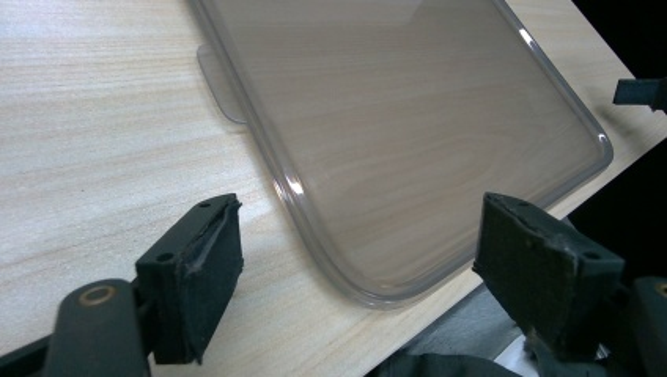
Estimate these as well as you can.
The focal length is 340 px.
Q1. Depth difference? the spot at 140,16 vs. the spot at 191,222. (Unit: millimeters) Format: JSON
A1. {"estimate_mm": 78}

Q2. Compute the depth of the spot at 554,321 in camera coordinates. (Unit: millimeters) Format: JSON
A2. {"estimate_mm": 68}

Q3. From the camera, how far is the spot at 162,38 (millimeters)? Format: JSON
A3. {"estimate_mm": 151}

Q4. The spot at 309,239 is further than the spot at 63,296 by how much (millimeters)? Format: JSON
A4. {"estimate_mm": 43}

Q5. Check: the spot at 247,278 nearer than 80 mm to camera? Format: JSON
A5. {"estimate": false}

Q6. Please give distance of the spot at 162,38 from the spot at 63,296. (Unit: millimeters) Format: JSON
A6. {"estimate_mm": 112}

